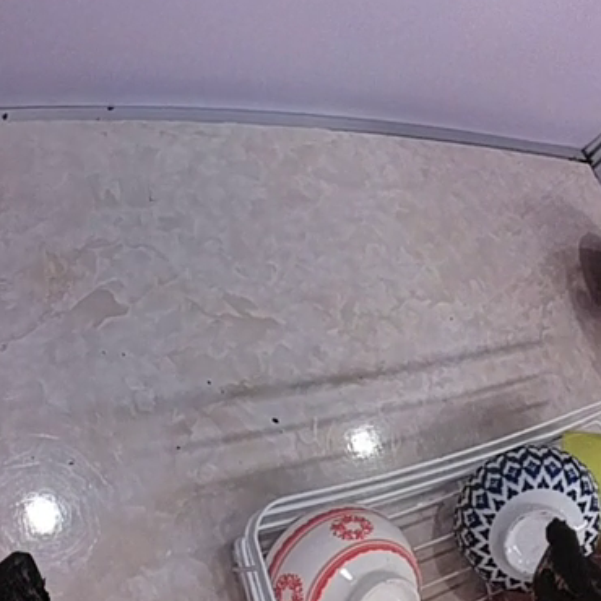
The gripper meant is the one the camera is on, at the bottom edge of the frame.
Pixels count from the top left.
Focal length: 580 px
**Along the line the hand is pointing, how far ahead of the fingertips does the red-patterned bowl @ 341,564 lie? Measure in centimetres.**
Approx. 14.5 centimetres.

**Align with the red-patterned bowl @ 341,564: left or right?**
My answer: right.

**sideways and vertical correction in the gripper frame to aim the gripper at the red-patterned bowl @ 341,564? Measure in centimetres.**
You'd move 3.5 centimetres to the right and 18.2 centimetres down.

